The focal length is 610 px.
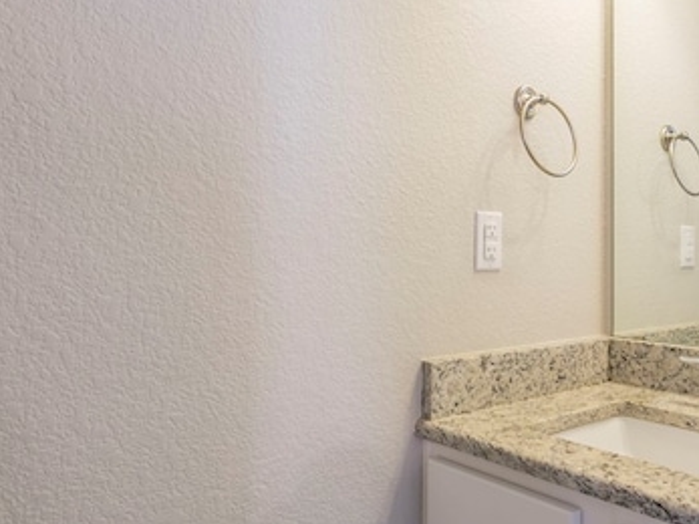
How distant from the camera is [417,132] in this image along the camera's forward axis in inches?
42.6

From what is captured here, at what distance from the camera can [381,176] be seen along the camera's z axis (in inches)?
41.1

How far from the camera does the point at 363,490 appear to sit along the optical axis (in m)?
1.02

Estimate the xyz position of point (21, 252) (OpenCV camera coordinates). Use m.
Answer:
(-0.39, -0.01, 0.81)

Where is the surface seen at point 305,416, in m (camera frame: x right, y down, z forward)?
(-0.06, 0.24, 0.97)

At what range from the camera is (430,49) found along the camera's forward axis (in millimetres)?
1096

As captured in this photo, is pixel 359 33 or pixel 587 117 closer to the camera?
pixel 359 33

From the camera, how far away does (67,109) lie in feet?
2.74

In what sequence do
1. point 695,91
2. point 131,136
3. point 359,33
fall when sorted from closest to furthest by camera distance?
point 131,136, point 359,33, point 695,91

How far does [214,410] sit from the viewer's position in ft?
3.00

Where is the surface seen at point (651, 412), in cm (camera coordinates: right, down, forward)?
(59, 29, 110)

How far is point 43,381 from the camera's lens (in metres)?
0.82

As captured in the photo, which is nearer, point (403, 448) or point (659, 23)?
point (403, 448)

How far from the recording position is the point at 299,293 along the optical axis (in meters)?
0.97

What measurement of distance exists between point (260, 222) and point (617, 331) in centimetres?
87

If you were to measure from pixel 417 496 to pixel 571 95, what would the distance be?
2.93ft

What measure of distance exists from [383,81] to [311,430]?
591mm

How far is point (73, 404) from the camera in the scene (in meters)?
0.83

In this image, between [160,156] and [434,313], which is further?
[434,313]

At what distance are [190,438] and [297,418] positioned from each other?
16 centimetres

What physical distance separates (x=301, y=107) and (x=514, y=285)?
0.54m

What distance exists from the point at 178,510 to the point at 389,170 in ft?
2.01

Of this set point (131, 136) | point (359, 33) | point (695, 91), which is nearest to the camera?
point (131, 136)
